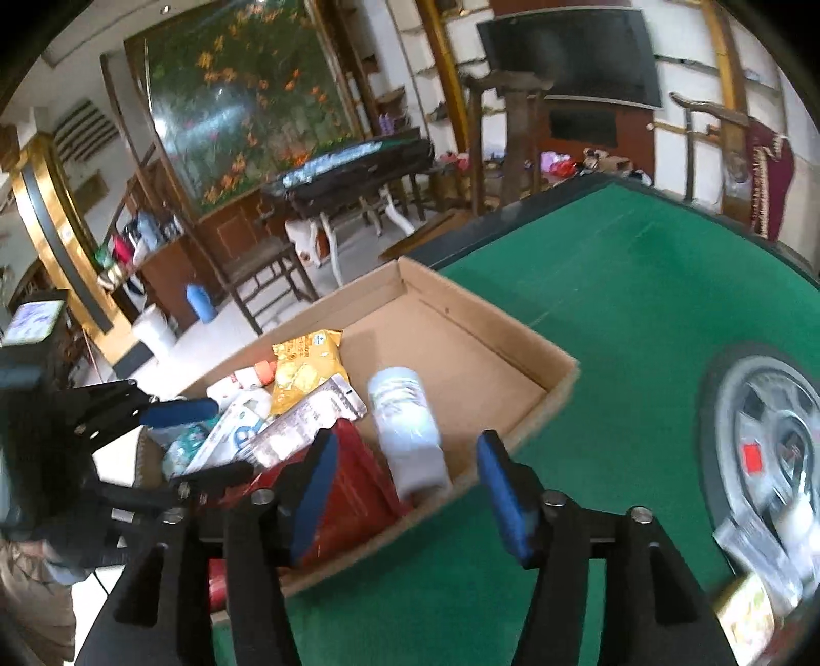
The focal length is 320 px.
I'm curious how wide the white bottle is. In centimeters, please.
Around 3.3 centimeters, I'd say.
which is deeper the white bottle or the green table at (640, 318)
Probably the green table.
